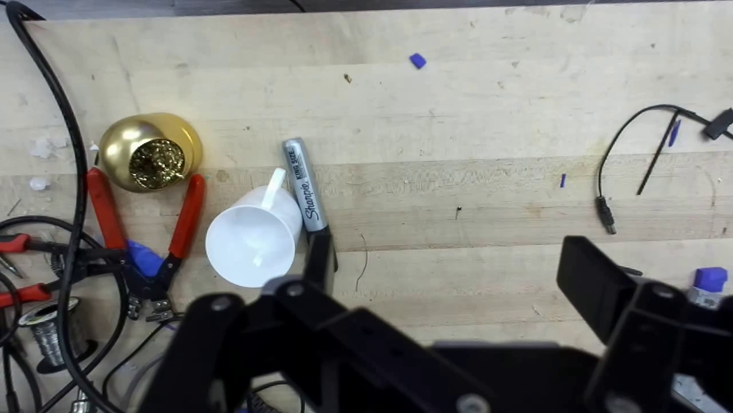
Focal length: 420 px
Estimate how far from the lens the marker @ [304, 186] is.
0.394 m
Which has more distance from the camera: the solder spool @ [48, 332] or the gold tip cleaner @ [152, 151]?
the solder spool
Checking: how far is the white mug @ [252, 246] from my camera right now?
0.344 m
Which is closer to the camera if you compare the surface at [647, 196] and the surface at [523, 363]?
the surface at [523, 363]
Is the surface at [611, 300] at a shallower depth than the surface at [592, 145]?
yep
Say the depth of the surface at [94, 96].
0.387 m
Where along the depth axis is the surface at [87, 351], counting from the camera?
0.440 m
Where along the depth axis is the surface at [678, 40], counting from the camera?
0.385 m
